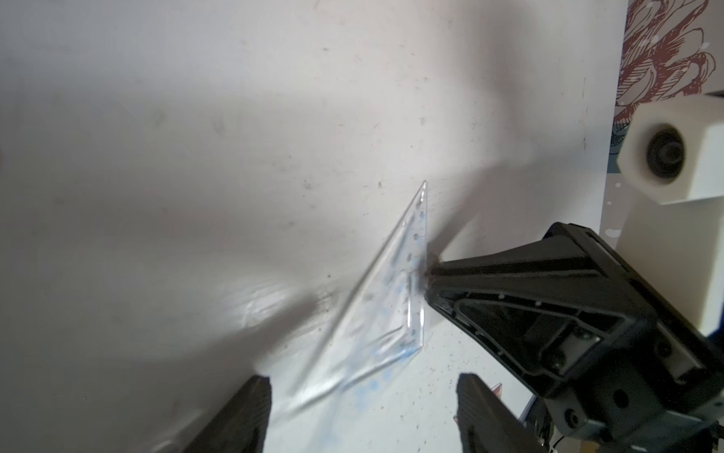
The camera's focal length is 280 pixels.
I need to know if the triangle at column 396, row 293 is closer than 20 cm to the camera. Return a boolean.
true
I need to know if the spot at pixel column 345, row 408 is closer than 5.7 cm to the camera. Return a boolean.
false
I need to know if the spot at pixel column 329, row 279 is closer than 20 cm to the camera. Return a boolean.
true
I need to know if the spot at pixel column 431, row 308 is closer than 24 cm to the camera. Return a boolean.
true
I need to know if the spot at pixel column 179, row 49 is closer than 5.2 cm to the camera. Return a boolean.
false
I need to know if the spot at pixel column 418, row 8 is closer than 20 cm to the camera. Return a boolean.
true
